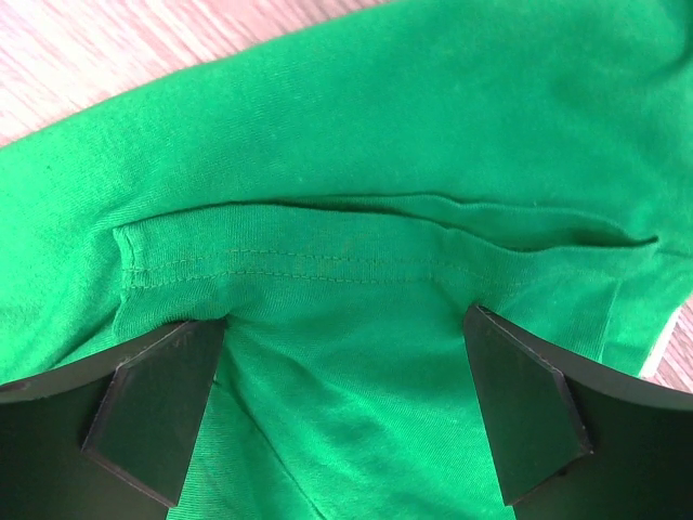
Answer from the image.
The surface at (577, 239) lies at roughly 14.5 cm from the camera.
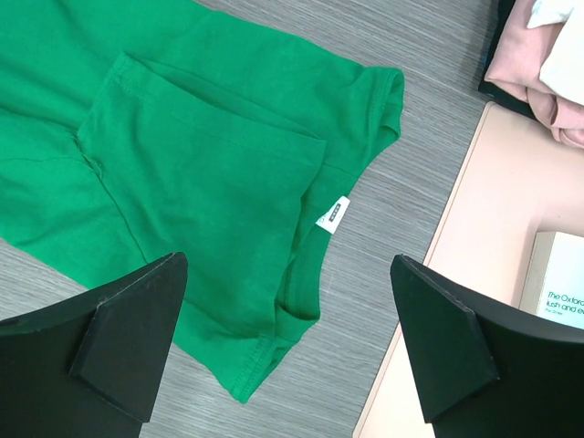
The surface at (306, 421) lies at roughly 28.6 cm from the camera.
